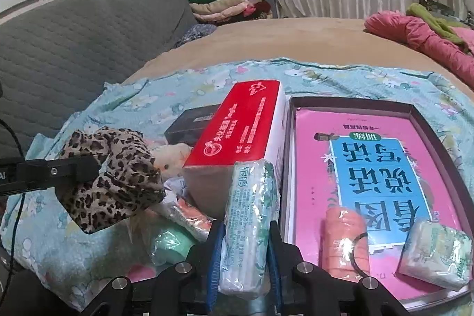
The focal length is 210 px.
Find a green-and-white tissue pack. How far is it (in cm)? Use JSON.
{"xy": [249, 222], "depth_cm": 10.4}
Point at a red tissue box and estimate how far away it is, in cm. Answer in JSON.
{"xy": [244, 128], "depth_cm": 19.4}
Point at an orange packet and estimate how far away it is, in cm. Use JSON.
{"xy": [344, 246], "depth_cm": 15.7}
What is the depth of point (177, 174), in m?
0.22
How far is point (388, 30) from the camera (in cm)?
69.1
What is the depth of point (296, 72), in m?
0.49
